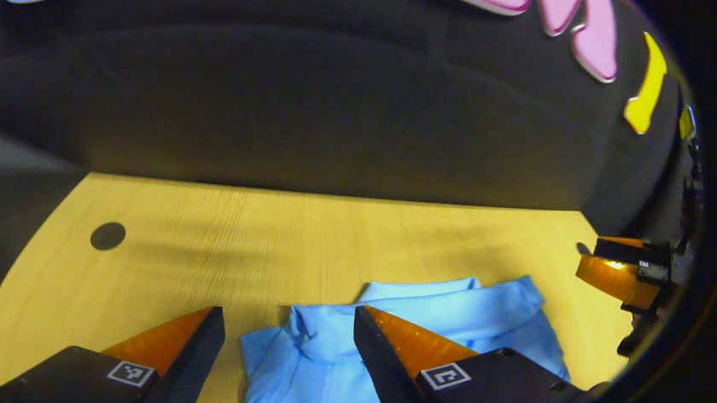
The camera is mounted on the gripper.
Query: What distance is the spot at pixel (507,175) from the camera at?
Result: 36 centimeters.
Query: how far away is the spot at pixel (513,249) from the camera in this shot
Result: 39 centimeters.
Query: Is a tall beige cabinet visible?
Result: No.
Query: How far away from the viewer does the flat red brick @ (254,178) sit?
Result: I can't find the flat red brick in this picture.
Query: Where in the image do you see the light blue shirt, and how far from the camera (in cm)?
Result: (311,389), 18 centimeters
